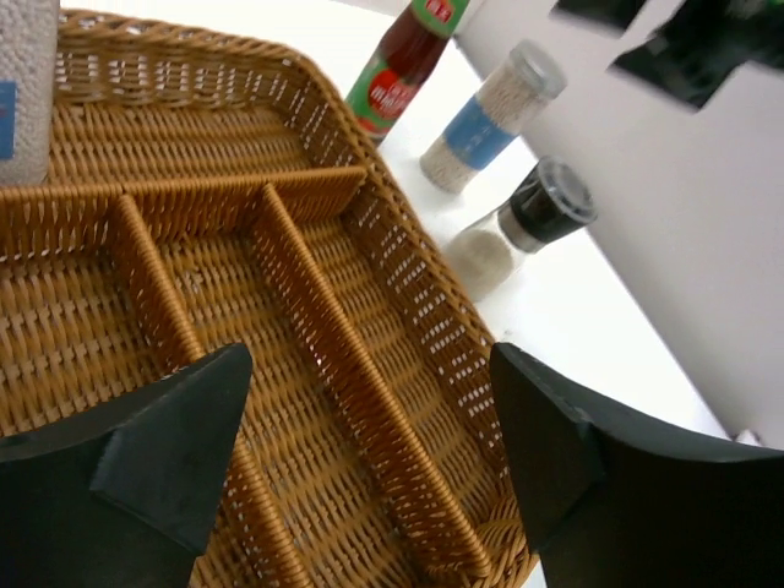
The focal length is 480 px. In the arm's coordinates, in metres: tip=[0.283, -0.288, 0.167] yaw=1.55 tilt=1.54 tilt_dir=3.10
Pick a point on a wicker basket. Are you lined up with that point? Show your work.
Wicker basket: pixel (218, 207)
Going straight down, the gripper lands at: (227, 475)
Gap right in the picture ≈ -0.045 m
Gap up in the picture ≈ 0.144 m
Picture right, in the arm's axes = (cos(yaw), sin(yaw)) = (cos(1.55), sin(1.55)) = (0.021, 1.000)
Picture up, in the arm's axes = (-sin(yaw), cos(yaw)) = (-1.000, 0.021)
Move = gap right × picture right + gap up × picture up = -0.045 × (0.021, 1.000) + 0.144 × (-1.000, 0.021) = (-0.145, -0.042) m
New position = tip + move = (0.283, -0.288) + (-0.145, -0.042) = (0.138, -0.330) m
Length of the move = √((-0.145)² + (-0.042)²) = 0.151 m
Lined up (within 0.02 m)? 0.151 ≥ 0.02, so no
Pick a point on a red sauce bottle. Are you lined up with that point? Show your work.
Red sauce bottle: pixel (404, 60)
Going straight down, the gripper lands at: (227, 475)
Gap right in the picture ≈ 0.055 m
Gap up in the picture ≈ 0.325 m
Picture right, in the arm's axes = (cos(yaw), sin(yaw)) = (cos(1.55), sin(1.55)) = (0.021, 1.000)
Picture up, in the arm's axes = (-sin(yaw), cos(yaw)) = (-1.000, 0.021)
Move = gap right × picture right + gap up × picture up = 0.055 × (0.021, 1.000) + 0.325 × (-1.000, 0.021) = (-0.324, 0.062) m
New position = tip + move = (0.283, -0.288) + (-0.324, 0.062) = (-0.041, -0.226) m
Length of the move = √((-0.324)² + 0.062²) = 0.330 m
Lined up (within 0.02 m)? 0.330 ≥ 0.02, so no
